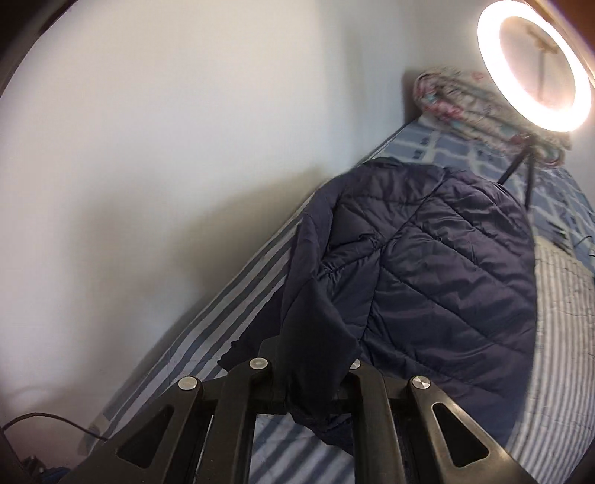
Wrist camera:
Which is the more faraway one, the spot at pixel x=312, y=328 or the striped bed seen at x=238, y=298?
The striped bed seen at x=238, y=298, by depth.

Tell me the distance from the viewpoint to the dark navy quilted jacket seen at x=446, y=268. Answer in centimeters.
The camera is 24.6 cm from the dark navy quilted jacket seen at x=446, y=268.

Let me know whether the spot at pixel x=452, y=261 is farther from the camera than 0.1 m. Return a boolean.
True

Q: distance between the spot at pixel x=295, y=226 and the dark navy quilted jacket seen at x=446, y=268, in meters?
About 0.234 m, straight-line.

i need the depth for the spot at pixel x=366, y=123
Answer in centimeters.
I'd estimate 56.7 cm.

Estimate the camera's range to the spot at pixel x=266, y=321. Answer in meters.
Roughly 0.223 m.

